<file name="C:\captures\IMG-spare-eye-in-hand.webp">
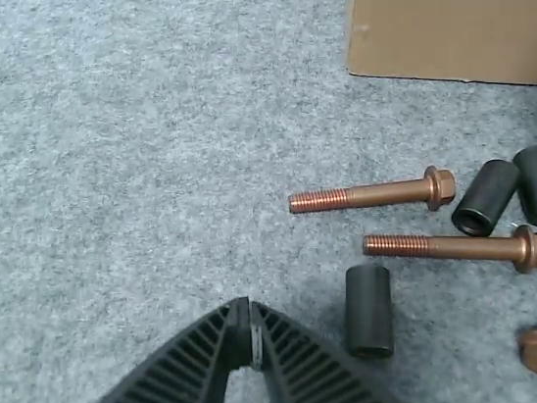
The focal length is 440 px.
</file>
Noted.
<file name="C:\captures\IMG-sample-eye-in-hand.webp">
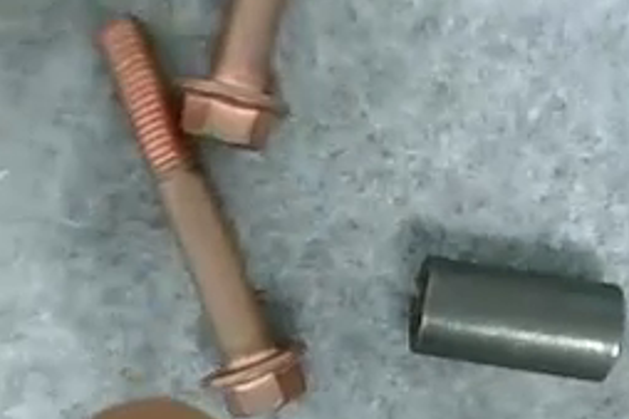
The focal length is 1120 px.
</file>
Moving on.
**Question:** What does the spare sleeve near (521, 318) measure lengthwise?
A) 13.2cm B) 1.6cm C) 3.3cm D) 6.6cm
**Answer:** C

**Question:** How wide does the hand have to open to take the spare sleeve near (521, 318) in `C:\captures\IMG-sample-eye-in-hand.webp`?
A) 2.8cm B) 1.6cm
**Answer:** B

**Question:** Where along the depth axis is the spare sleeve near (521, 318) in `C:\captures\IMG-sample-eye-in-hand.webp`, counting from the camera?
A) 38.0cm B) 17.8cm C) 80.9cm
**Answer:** B

